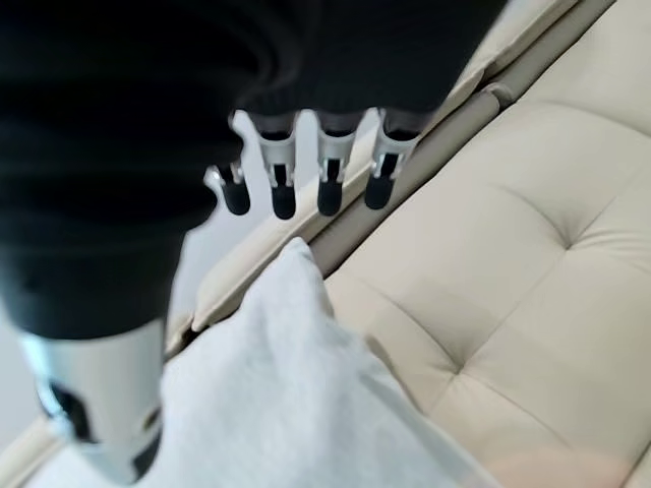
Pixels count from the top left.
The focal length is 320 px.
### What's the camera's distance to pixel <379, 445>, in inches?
8.2 in.

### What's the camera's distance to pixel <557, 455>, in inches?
9.1 in.

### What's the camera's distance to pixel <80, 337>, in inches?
2.3 in.

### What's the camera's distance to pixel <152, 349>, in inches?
2.7 in.

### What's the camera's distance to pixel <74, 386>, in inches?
2.5 in.

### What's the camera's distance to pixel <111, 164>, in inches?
1.8 in.

